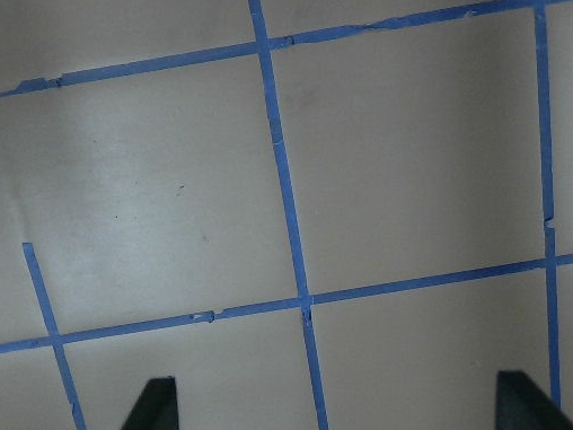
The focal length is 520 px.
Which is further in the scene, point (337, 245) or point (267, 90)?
point (337, 245)

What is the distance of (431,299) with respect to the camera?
510 mm

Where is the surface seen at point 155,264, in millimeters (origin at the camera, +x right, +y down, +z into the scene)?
(-124, 47, 498)

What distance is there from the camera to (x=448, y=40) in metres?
0.443

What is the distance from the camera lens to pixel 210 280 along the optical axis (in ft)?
1.650

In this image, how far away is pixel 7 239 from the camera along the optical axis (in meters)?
0.491

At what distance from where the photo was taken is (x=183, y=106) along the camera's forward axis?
458 mm

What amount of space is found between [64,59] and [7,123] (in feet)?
0.257

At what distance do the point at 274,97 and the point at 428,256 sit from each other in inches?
8.15

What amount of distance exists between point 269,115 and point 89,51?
161 millimetres

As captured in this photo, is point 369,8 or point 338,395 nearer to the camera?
point 369,8

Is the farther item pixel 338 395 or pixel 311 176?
pixel 338 395

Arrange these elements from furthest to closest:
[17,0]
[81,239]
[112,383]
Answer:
[112,383] → [81,239] → [17,0]

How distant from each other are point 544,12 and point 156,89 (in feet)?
1.111

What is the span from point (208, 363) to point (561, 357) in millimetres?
354

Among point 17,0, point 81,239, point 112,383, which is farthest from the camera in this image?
point 112,383

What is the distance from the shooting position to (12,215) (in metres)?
0.484

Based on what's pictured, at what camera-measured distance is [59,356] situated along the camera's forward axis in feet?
1.720

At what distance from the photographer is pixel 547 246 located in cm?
49.5

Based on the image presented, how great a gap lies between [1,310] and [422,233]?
0.408m

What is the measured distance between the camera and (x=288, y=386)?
53.5 centimetres

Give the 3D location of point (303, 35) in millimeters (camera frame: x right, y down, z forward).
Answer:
(15, -153, 441)

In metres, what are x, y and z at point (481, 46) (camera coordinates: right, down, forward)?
(0.167, -0.145, 0.445)
